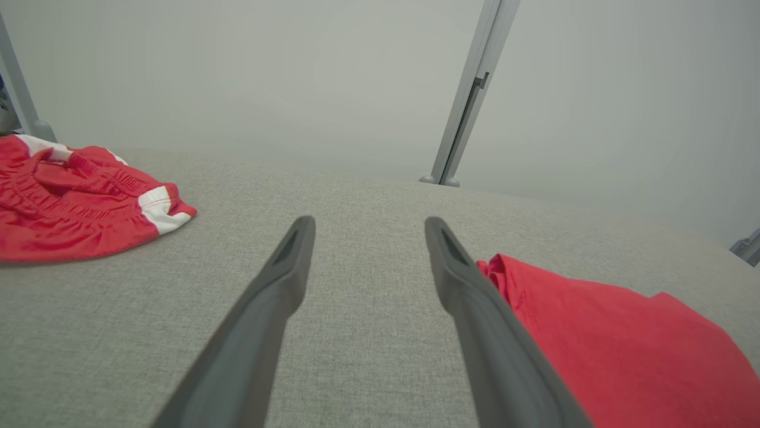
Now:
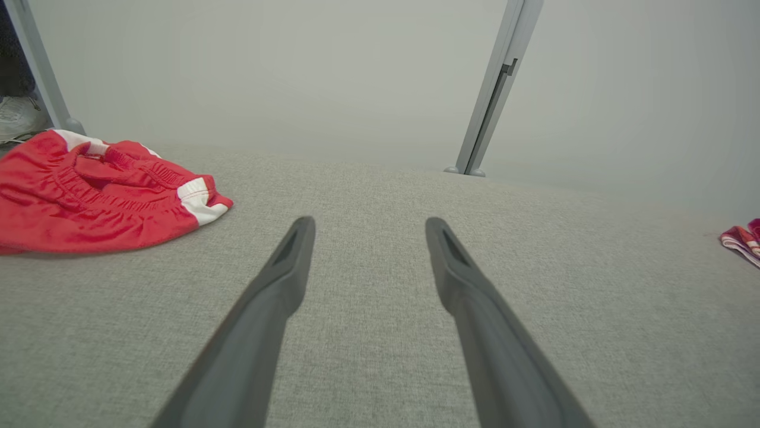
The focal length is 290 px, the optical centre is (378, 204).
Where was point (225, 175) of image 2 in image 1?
[192, 183]
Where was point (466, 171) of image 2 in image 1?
[441, 180]
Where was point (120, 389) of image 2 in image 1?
[68, 399]
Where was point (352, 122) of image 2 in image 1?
[329, 130]
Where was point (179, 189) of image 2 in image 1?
[140, 197]
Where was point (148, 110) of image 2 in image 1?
[120, 114]
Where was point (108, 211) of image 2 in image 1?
[66, 219]
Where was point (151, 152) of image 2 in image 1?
[117, 158]
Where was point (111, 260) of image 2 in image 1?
[67, 269]
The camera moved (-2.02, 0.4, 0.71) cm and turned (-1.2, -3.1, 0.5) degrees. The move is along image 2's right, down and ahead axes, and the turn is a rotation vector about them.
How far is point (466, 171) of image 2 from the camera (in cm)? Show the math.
Same point in image 1: (441, 180)
Lens distortion: small
Corrected for the turn = (441, 180) rotated by (1.2, 3.1, -0.5) degrees = (458, 173)
Disparity in x = 458 - 466 = -8 px, too small to triangulate
Depth by eye ~ 75.6 cm
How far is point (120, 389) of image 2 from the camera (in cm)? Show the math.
Same point in image 1: (68, 399)
Lens distortion: too large to triangulate
Depth by eye ~ 15.2 cm
